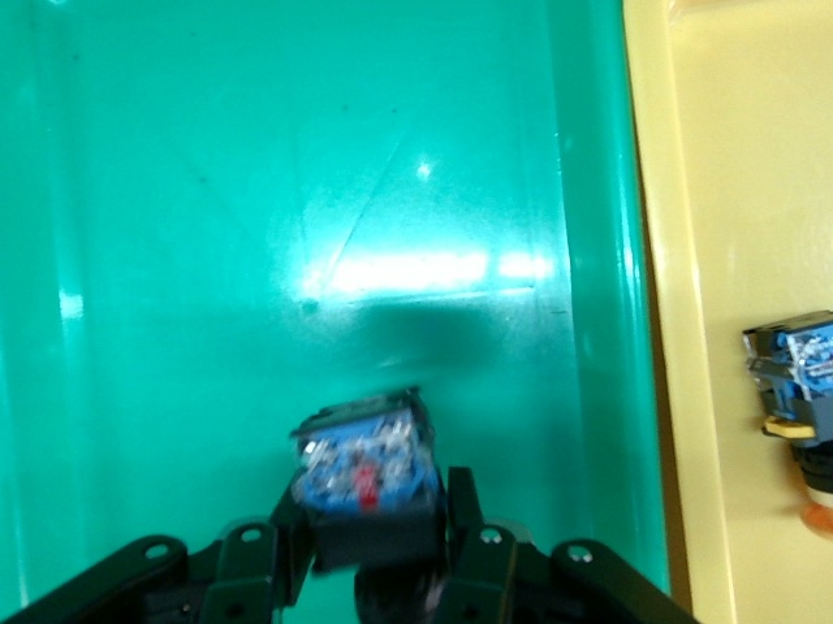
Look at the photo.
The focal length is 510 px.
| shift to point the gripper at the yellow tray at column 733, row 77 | right 0.13 m; up 0.15 m |
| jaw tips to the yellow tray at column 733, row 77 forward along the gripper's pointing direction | 0.05 m |
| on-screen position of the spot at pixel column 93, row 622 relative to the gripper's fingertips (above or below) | below |
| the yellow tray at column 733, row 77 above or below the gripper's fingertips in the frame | above |
